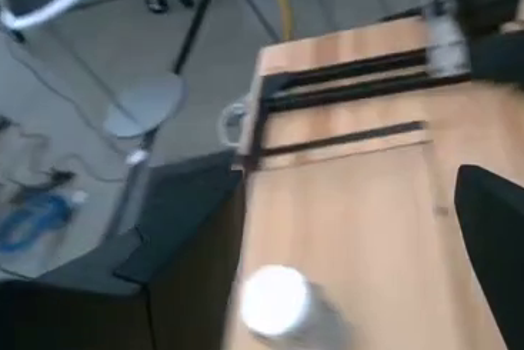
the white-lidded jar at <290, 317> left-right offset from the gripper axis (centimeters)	2.6 left
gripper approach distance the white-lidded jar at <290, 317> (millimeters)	136
